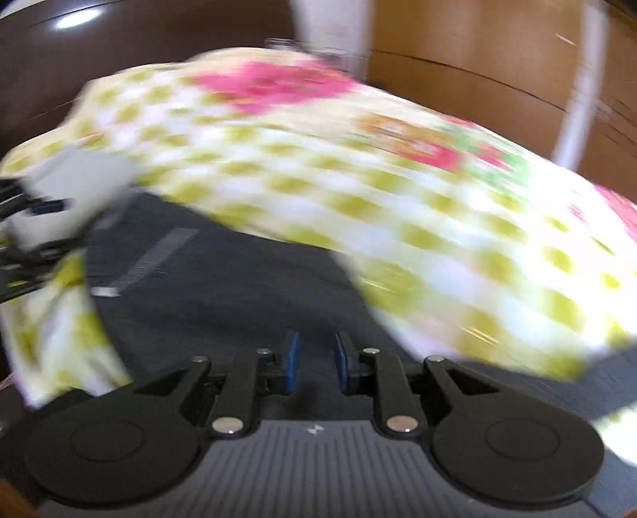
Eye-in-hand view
(1) How far into the scene is point x=341, y=495, counting from the camera? Use a full sentence.
Solution: The distance between the lens and point x=341, y=495 is 3.8 centimeters.
(2) What distance is point x=405, y=170 from the camera at? Use a full sentence.
Solution: The camera sees point x=405, y=170 at a depth of 51.4 centimeters.
(3) Does point x=282, y=154 or point x=550, y=303 sit farther from the camera? Use a full sentence.
Solution: Comparing how far point x=282, y=154 and point x=550, y=303 are from the camera, the farther is point x=282, y=154.
(4) Which is the closer of the two, point x=548, y=185 or point x=544, y=314? Use a full sentence.
Solution: Of point x=548, y=185 and point x=544, y=314, the camera is closer to point x=544, y=314.
(5) What's the straight distance from point x=548, y=185 over to point x=225, y=173? Use a full sentence.
Solution: Measured in 3D, the distance from point x=548, y=185 to point x=225, y=173 is 74.1 centimeters.
(6) Camera distance of point x=225, y=173? Use a full sentence.
Solution: Point x=225, y=173 appears at a camera distance of 47.5 centimeters.
